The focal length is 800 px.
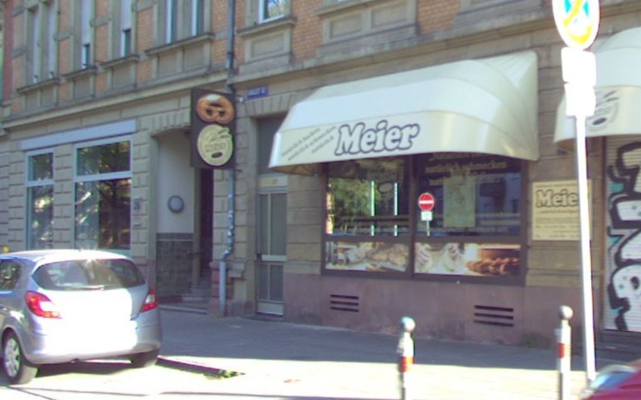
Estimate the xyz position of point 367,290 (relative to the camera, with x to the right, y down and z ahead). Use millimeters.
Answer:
(759, 1386, 12565)

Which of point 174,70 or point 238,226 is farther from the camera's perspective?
point 174,70

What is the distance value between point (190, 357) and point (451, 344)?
351cm

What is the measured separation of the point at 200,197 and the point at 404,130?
10.5 meters

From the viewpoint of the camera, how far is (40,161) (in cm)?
2361

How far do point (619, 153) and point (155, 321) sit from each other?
6009mm

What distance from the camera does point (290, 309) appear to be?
45.9 feet

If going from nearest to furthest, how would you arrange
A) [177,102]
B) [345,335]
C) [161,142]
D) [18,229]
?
[345,335] < [177,102] < [161,142] < [18,229]

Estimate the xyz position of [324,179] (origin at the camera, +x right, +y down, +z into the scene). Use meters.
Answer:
(0.10, -0.34, 13.42)

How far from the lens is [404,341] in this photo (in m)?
11.6

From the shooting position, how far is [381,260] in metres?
12.4

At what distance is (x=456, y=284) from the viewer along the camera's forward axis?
11.1m

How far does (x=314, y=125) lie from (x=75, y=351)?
4.44m

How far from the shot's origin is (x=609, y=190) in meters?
9.48

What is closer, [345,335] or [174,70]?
[345,335]

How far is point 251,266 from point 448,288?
5.03 metres

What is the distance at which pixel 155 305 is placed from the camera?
1022 cm

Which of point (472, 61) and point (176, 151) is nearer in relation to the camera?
point (472, 61)

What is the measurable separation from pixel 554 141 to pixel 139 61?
11158mm

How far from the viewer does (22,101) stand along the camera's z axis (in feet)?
76.5

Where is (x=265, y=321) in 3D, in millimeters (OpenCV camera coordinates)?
(-950, 2131, 14678)

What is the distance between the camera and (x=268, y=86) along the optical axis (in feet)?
48.6

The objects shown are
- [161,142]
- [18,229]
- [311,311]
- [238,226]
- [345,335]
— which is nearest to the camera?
[345,335]
